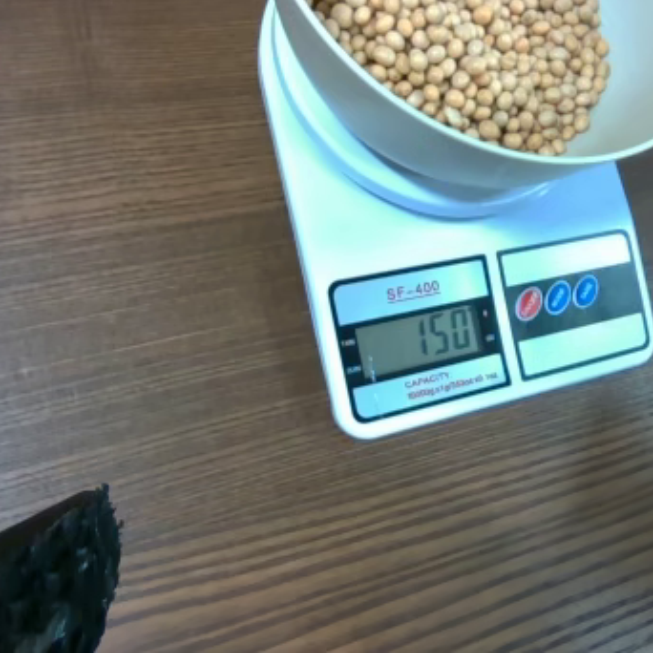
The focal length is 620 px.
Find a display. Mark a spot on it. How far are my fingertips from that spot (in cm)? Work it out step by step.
Where the fingertips would meet: at (414, 530), depth ≈ 9.5 cm
Display: at (415, 340), depth ≈ 24.8 cm
Forward = object depth − fingertip depth = 24.8 − 9.5 = 15.3 cm
Right of the fingertips ≈ -0.1 cm
Down from the fingertips ≈ -2.2 cm
Distance = √(forward² + right² + down²) = √(15.3² + (-0.1)² + (-2.2)²) = 15.5 cm
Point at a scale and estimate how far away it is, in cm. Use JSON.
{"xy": [480, 300], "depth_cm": 25.7}
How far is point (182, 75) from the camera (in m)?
0.260
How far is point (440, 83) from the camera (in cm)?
22.4
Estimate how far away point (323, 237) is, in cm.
23.9
